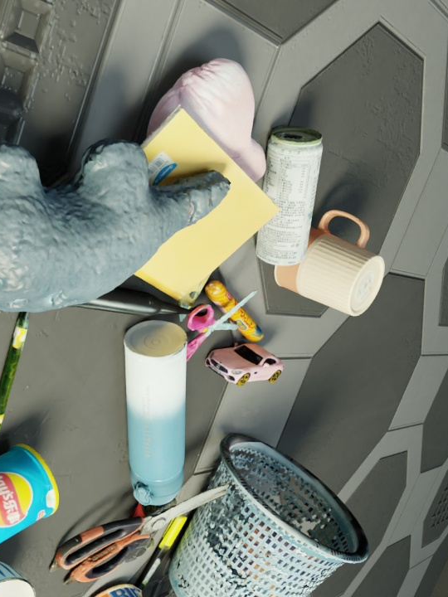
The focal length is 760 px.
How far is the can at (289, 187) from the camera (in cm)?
84.1
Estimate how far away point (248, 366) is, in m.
0.906
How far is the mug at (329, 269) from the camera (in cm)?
92.8
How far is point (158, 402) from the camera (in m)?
0.781
